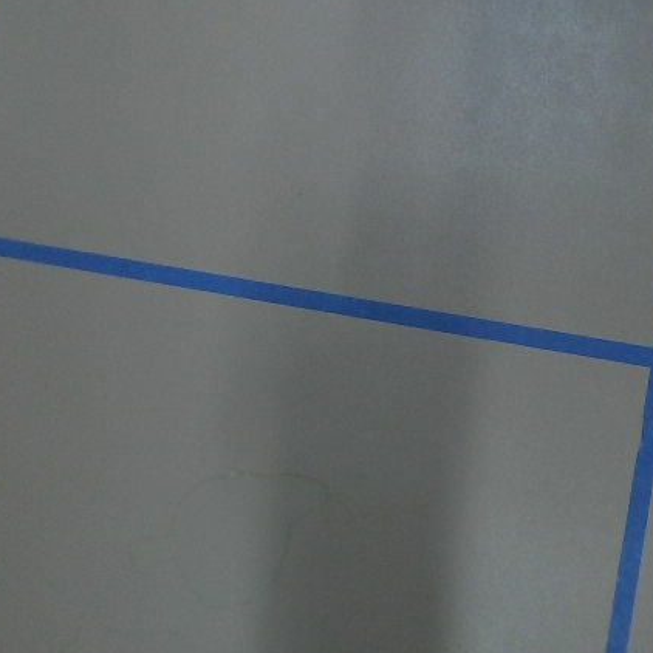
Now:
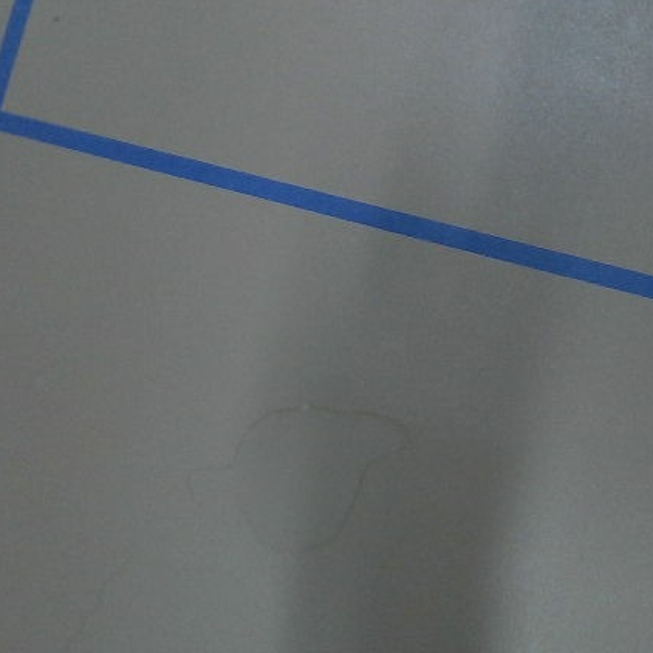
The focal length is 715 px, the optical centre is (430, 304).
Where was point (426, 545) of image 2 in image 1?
[353, 589]
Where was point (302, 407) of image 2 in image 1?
[231, 474]
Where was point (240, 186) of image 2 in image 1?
[160, 277]
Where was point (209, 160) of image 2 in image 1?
[130, 256]
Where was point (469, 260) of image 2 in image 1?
[371, 327]
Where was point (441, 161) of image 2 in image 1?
[339, 241]
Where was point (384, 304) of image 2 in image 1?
[298, 373]
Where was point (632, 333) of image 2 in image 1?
[519, 380]
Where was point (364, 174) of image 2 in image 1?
[271, 257]
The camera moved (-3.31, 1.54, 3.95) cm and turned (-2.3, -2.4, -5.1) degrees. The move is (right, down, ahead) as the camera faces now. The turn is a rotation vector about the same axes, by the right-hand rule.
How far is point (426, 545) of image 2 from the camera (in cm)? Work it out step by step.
In image 1: (353, 589)
Lens distortion: small
Without the rotation = (353, 589) rotated by (2.3, 2.4, 5.1) degrees = (361, 549)
Shift in x = 361 - 426 = -65 px
Pixels from centre = 361 - 430 = -69 px
Depth = (focal length · move right - pixels from centre · move ahead) / shift = (715 · (-3.31) - (-69) · 3.95) / (-65) = (-2366.65 - (-272.55)) / (-65) = -2094.1 / (-65) = 32.2 cm
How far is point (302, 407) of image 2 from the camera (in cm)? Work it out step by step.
In image 1: (231, 474)
Lens distortion: small
Without the rotation = (231, 474) rotated by (2.3, 2.4, 5.1) degrees = (252, 426)
Shift in x = 252 - 302 = -50 px
Pixels from centre = 252 - 430 = -178 px
Depth = (focal length · move right - pixels from centre · move ahead) / shift = (715 · (-3.31) - (-178) · 3.95) / (-50) = (-2366.65 - (-703.1)) / (-50) = -1663.55 / (-50) = 33.3 cm
